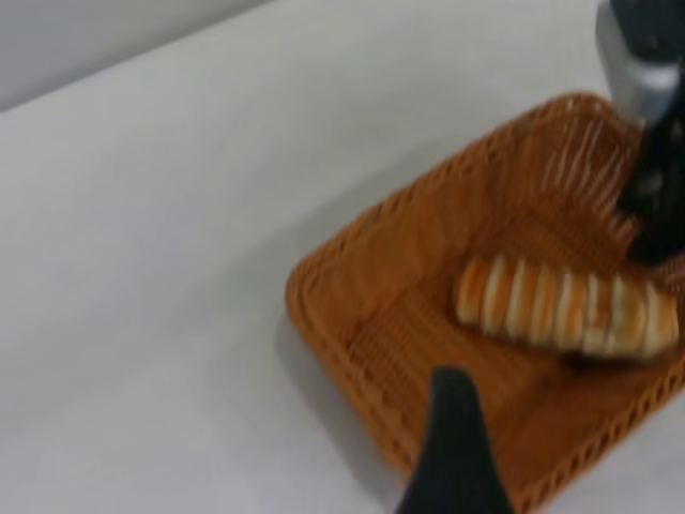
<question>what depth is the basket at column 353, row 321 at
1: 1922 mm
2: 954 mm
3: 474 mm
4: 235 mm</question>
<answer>3</answer>
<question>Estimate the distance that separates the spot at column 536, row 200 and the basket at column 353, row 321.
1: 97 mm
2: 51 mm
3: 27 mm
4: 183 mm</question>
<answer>4</answer>
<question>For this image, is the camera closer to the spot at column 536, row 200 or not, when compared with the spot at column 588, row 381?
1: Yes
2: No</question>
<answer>2</answer>
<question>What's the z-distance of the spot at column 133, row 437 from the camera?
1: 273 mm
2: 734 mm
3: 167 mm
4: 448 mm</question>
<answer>4</answer>
